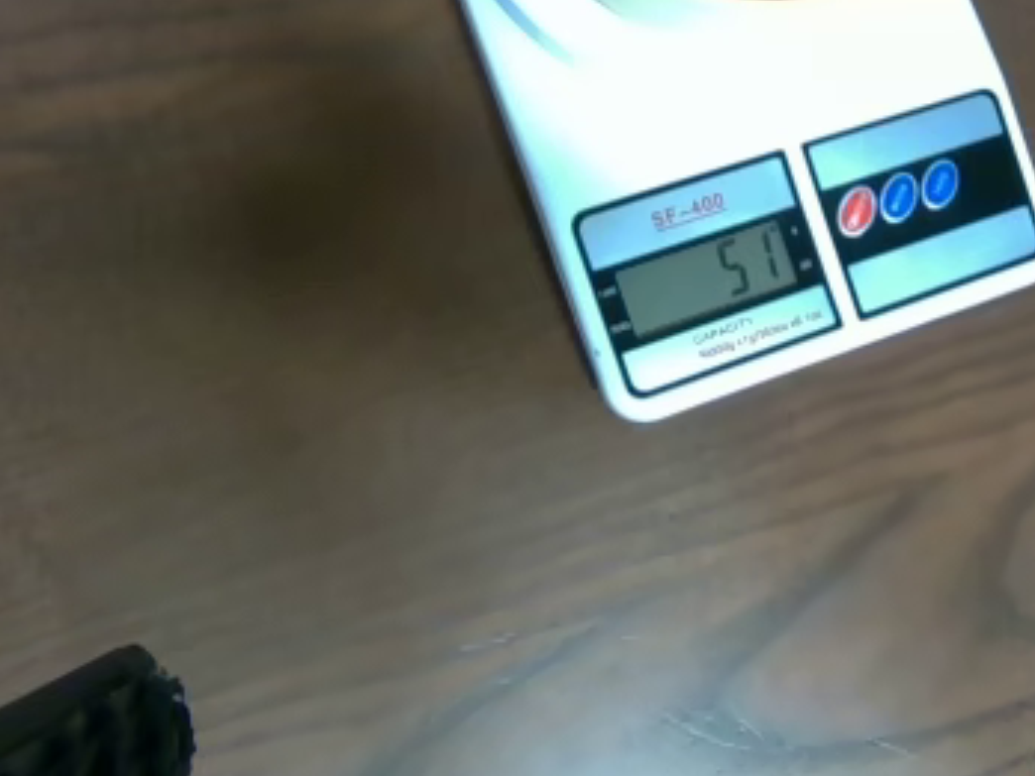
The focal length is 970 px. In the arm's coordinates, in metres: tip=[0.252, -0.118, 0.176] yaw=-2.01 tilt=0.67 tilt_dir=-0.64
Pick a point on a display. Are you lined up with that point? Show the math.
Display: at (730, 272)
Where the gripper would land, going straight down: (521, 623)
Gap right in the picture ≈ 0.056 m
Gap up in the picture ≈ 0.099 m
Picture right, in the arm's axes = (cos(yaw), sin(yaw)) = (cos(-2.01), sin(-2.01)) = (-0.425, -0.905)
Picture up, in the arm's axes = (-sin(yaw), cos(yaw)) = (0.905, -0.425)
Move = gap right × picture right + gap up × picture up = 0.056 × (-0.425, -0.905) + 0.099 × (0.905, -0.425) = (0.066, -0.093) m
Target = tip + move = (0.252, -0.118) + (0.066, -0.093) = (0.318, -0.211) m
Distance to move = √(0.066² + (-0.093)²) = 0.114 m
Lined up (within 0.02 m)? 0.114 ≥ 0.02, so no
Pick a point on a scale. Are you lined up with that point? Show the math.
Scale: at (777, 165)
Where the gripper would land, going straight down: (521, 623)
Gap right in the picture ≈ 0.069 m
Gap up in the picture ≈ 0.132 m
Picture right, in the arm's axes = (cos(yaw), sin(yaw)) = (cos(-2.01), sin(-2.01)) = (-0.425, -0.905)
Picture up, in the arm's axes = (-sin(yaw), cos(yaw)) = (0.905, -0.425)
Move = gap right × picture right + gap up × picture up = 0.069 × (-0.425, -0.905) + 0.132 × (0.905, -0.425) = (0.090, -0.119) m
Target = tip + move = (0.252, -0.118) + (0.090, -0.119) = (0.342, -0.237) m
Distance to move = √(0.090² + (-0.119)²) = 0.149 m
Lined up (within 0.02 m)? 0.149 ≥ 0.02, so no
